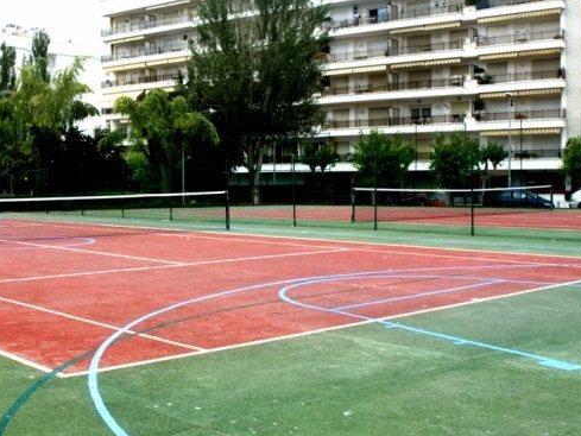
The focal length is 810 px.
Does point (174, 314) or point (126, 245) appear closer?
point (174, 314)

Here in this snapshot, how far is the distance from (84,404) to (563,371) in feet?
15.4

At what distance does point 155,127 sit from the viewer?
53.9 m

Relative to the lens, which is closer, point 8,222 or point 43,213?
point 8,222

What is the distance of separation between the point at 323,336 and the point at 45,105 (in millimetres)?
47540

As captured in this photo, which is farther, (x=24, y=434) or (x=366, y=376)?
(x=366, y=376)

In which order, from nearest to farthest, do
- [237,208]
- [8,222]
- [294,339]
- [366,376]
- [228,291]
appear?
[366,376], [294,339], [228,291], [8,222], [237,208]

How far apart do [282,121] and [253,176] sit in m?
4.84

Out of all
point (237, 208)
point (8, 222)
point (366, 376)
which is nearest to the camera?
point (366, 376)

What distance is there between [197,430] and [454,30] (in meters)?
68.4

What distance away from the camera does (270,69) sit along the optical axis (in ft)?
198

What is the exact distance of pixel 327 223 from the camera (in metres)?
33.7

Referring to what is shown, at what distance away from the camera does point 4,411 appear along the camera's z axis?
6.55 metres

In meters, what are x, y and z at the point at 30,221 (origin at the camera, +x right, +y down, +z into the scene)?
(-11.69, 0.17, 35.45)

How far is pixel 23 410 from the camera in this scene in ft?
21.6

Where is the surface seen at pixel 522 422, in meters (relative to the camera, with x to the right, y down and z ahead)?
(1.82, 1.61, 6.58)

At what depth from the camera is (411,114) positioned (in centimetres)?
7260

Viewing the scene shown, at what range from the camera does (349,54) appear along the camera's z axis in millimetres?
74883

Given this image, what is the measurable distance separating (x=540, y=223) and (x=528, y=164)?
108 ft

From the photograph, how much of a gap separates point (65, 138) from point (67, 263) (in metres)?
37.5

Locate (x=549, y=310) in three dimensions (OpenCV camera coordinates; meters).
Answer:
(3.67, 1.31, 11.83)

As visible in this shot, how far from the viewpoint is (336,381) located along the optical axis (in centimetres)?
774

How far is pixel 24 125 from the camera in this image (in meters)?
52.9
